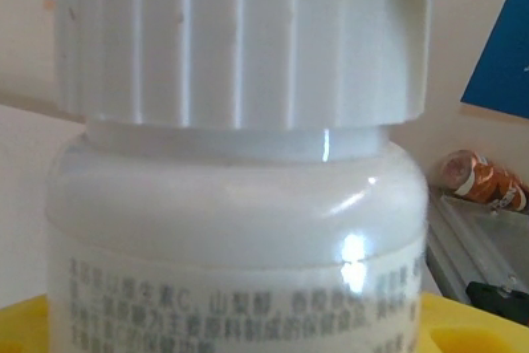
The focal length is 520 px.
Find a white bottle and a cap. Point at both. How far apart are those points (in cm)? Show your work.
White bottle: at (228, 246), depth ≈ 5.3 cm
Cap: at (236, 33), depth ≈ 5.4 cm
Offset across the image ≈ 2.2 cm
Depth offset = 5.4 - 5.3 = 0.1 cm
Distance = √(offset across the image² + depth offset²) = √(2.2² + 0.1²) = 2.2 cm
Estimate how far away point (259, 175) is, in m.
0.056
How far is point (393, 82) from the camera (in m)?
0.060
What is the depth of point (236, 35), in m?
0.054
